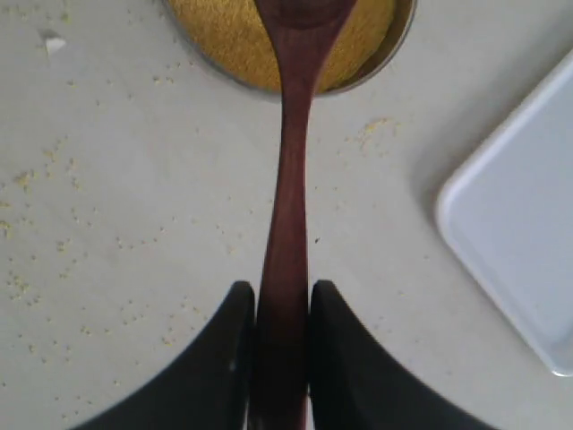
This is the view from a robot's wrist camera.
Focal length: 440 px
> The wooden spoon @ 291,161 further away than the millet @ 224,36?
no
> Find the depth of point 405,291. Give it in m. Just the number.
0.314
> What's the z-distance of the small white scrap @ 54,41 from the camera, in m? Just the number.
0.249
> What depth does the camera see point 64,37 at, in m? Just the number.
0.250
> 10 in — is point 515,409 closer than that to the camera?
no
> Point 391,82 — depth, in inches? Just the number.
12.1
